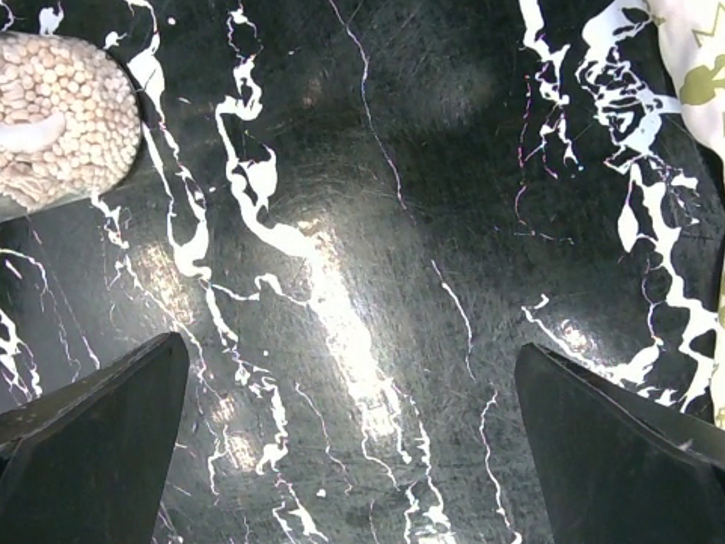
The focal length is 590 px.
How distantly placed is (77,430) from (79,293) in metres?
0.206

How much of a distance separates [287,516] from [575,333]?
0.164 m

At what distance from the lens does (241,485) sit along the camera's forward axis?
28.8 centimetres

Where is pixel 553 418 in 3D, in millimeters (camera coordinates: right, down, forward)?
(40, 30, 122)

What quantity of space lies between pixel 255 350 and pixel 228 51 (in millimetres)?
124

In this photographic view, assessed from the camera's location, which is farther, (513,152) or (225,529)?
(225,529)

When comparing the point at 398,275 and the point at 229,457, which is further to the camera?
the point at 229,457

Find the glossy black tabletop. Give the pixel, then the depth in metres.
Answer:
(347, 321), 0.246 metres

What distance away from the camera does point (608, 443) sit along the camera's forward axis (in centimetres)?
9.6

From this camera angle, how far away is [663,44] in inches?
6.87

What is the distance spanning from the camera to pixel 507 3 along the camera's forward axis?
7.75 inches

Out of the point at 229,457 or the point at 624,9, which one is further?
the point at 229,457

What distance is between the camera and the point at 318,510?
280mm

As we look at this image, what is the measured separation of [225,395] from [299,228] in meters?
0.091

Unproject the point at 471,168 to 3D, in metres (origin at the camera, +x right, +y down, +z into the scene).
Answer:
(0.039, -0.038, 0.215)

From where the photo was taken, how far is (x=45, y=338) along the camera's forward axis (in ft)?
0.953

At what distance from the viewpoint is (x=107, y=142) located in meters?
0.221

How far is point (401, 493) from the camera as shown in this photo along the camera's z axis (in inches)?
10.46
